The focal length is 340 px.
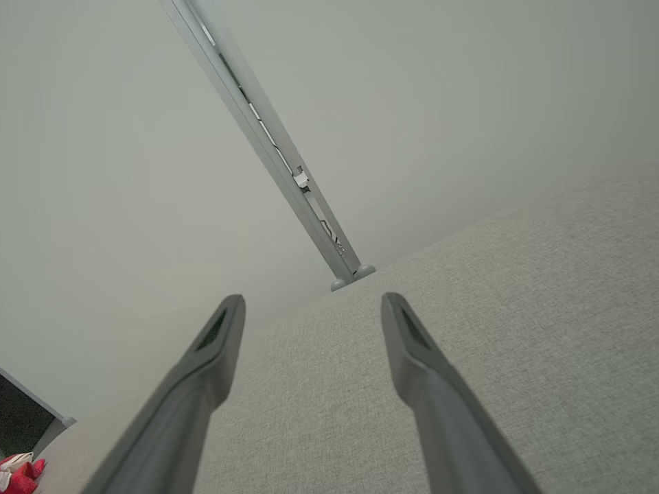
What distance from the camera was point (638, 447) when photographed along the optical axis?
0.559 feet

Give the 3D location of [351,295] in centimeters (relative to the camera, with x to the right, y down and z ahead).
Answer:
(2.6, 6.2, 44.1)

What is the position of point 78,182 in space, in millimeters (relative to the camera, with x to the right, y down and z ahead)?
(-515, -132, 658)

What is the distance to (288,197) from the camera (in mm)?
688

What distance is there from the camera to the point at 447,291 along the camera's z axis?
350 mm

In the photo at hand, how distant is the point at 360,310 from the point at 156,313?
0.606 m

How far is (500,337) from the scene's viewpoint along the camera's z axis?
27.0 cm

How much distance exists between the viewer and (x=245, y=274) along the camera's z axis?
2.481ft

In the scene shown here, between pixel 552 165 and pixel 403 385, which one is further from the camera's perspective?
pixel 552 165

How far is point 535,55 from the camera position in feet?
1.940

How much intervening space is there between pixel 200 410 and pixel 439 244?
41.4 cm

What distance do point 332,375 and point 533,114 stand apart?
1.972 feet

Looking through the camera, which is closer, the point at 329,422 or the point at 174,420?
the point at 174,420

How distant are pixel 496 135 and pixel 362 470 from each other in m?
0.621

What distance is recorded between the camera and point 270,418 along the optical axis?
31.0 centimetres

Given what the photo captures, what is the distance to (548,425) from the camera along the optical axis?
0.658 ft

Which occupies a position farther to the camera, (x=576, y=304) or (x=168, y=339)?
(x=168, y=339)
